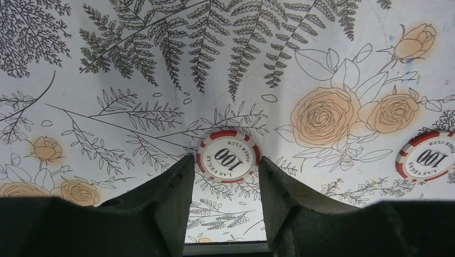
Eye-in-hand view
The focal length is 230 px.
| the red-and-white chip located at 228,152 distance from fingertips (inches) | 0.3 |
